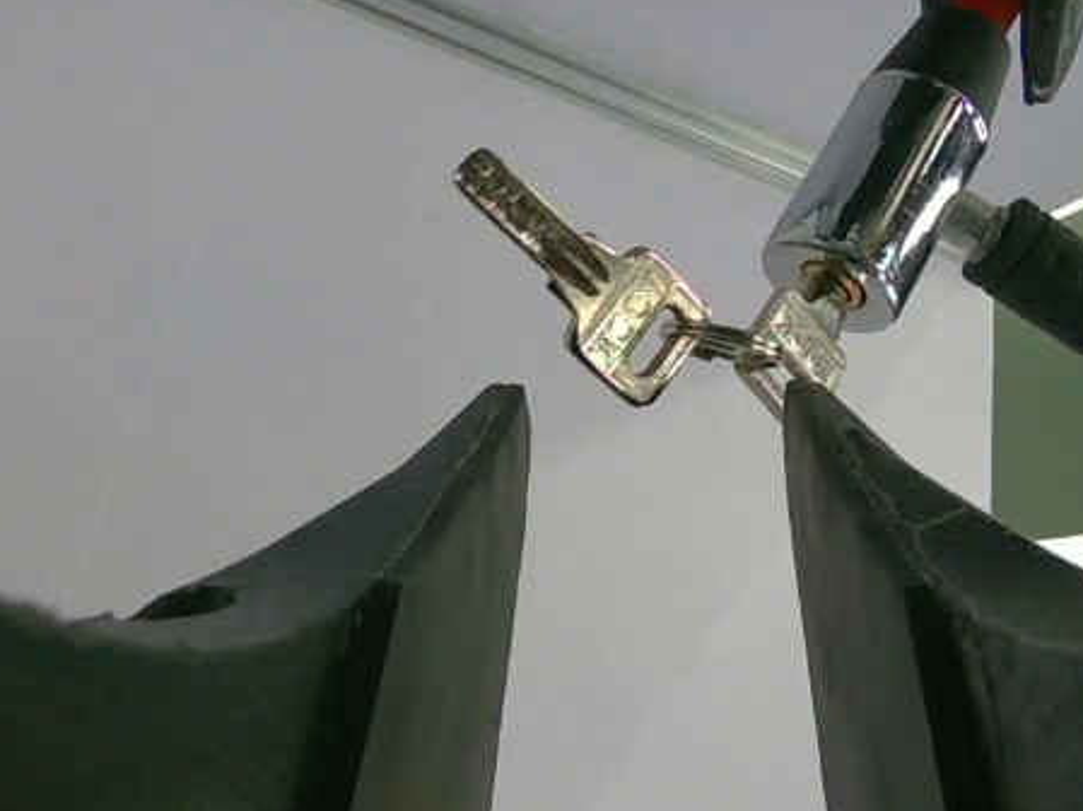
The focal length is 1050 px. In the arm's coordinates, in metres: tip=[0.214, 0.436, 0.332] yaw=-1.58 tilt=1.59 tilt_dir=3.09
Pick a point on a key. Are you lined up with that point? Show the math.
Key: at (618, 293)
Where the gripper would land if it went straight down: (596, 383)
Offset right in the image: about 0.007 m
Offset up in the image: about -0.011 m, ignoring height (the point only appears above the landing spot because of the viewpoint)
Image right, in the arm's axes = (cos(yaw), sin(yaw)) = (cos(-1.58), sin(-1.58)) = (-0.009, -1.000)
Image up, in the arm's axes = (-sin(yaw), cos(yaw)) = (1.000, -0.009)
Move = offset right * image right + offset up * image up = 0.007 * (-0.009, -1.000) + (-0.011) * (1.000, -0.009) = (-0.011, -0.007) m
New position = tip + move = (0.214, 0.436) + (-0.011, -0.007) = (0.203, 0.429) m
Distance to move = sqrt((-0.011)^2 + (-0.007)^2) = 0.013 m
Lined up (within 0.02 m)? 0.013 < 0.02, so yes
